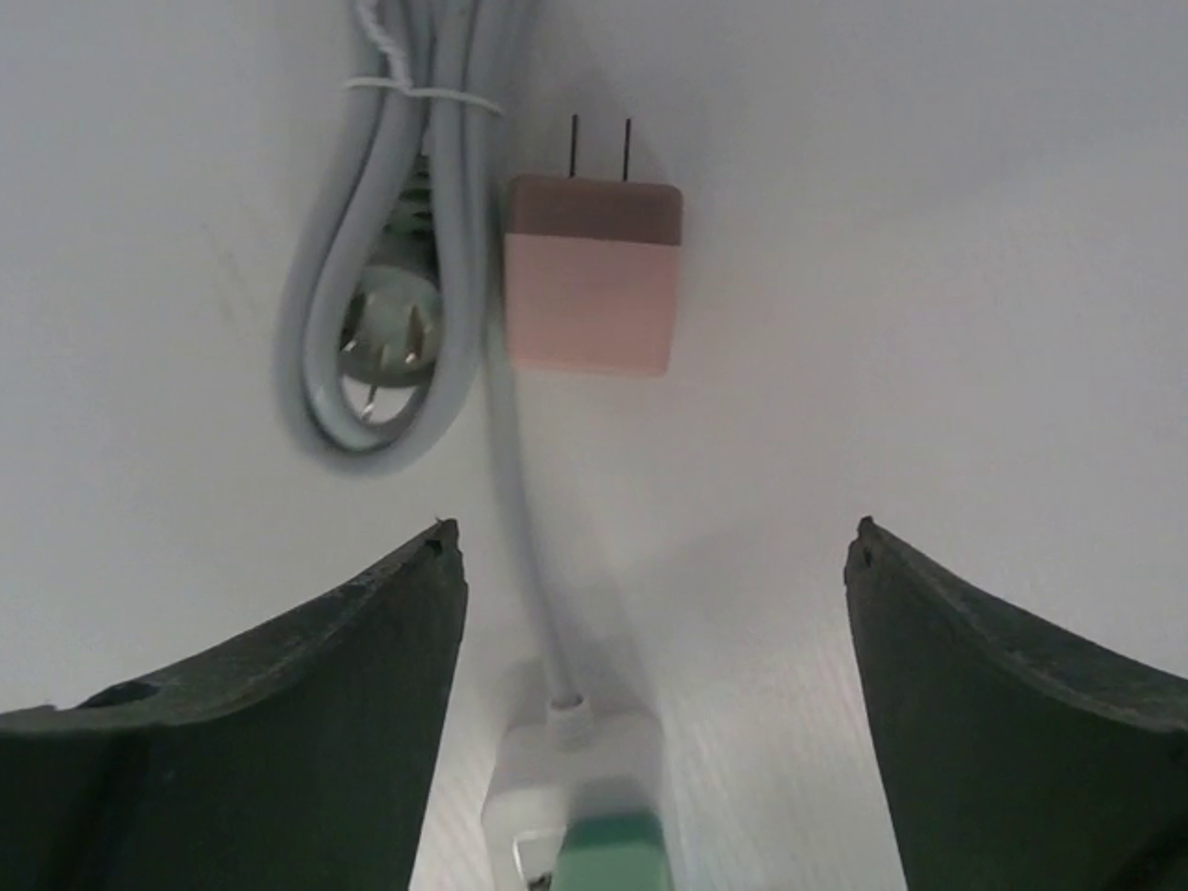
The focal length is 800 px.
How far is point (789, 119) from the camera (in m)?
0.205
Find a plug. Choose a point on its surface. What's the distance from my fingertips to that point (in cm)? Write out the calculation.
Where the fingertips would meet: pixel (657, 537), depth ~ 14.9 cm
Plug: pixel (591, 227), depth ~ 18.4 cm
Ahead = object depth - fingertip depth = 18.4 - 14.9 = 3.5 cm
Right of the fingertips ~ -1.6 cm
Down from the fingertips ~ -6.7 cm
Straight-line distance = sqrt(ahead**2 + right**2 + down**2) = sqrt(3.5**2 + (-1.6)**2 + (-6.7)**2) = 7.7 cm
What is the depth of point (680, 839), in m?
0.245
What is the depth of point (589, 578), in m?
0.228
